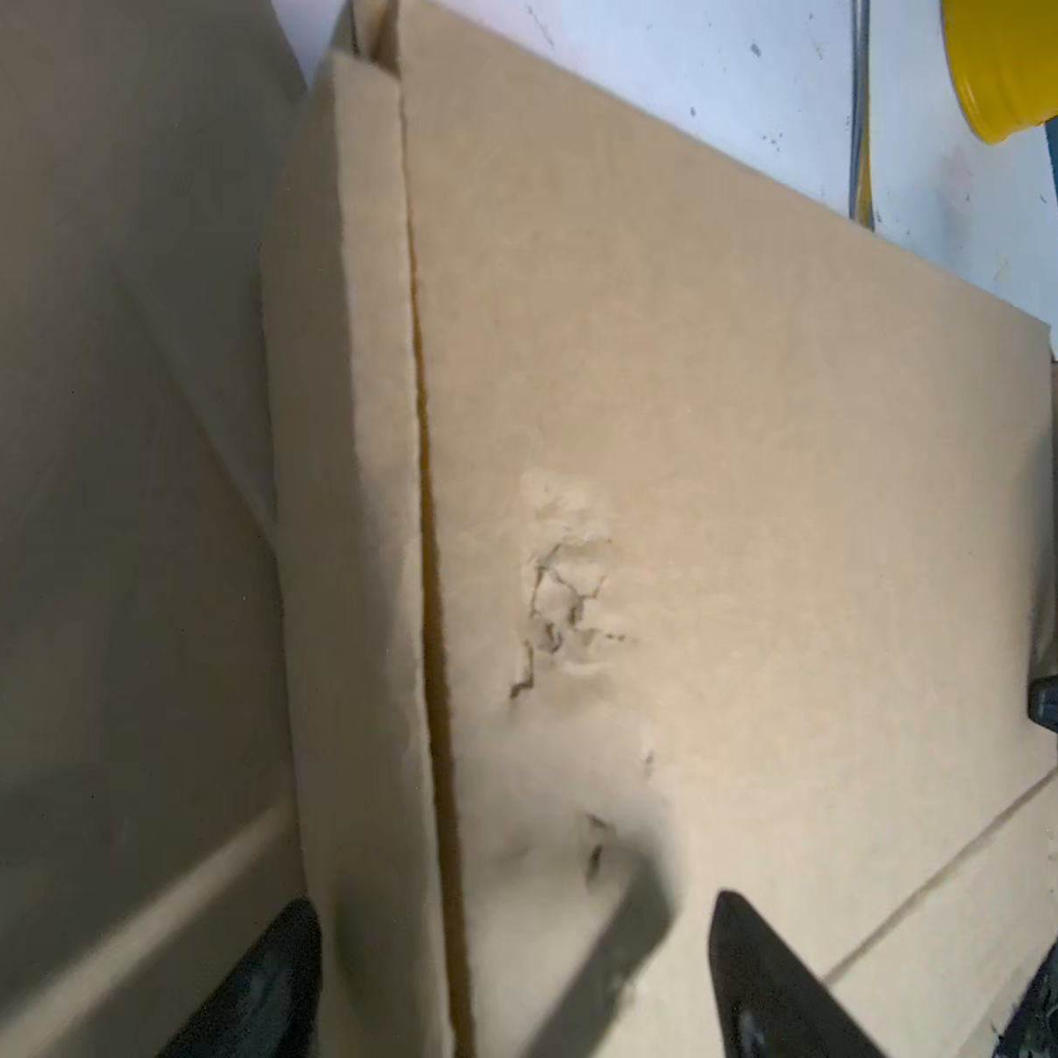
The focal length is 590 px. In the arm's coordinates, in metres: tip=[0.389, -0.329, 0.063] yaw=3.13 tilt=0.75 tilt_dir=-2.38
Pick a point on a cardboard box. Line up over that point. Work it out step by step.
Cardboard box: at (671, 450)
Going straight down, the gripper lands at: (504, 923)
Offset right in the picture: about 0.027 m
Offset up in the picture: about 0.071 m
Picture right, in the arm's axes = (cos(yaw), sin(yaw)) = (cos(3.13), sin(3.13)) = (-1.000, 0.012)
Picture up, in the arm's axes = (-sin(yaw), cos(yaw)) = (-0.012, -1.000)
Move = offset right * picture right + offset up * picture up = 0.027 * (-1.000, 0.012) + 0.071 * (-0.012, -1.000) = (-0.028, -0.071) m
New position = tip + move = (0.389, -0.329) + (-0.028, -0.071) = (0.361, -0.400) m
Length of the move = sqrt((-0.028)^2 + (-0.071)^2) = 0.076 m
Lined up before the move (within 0.02 m)? 0.076 >= 0.02, so no
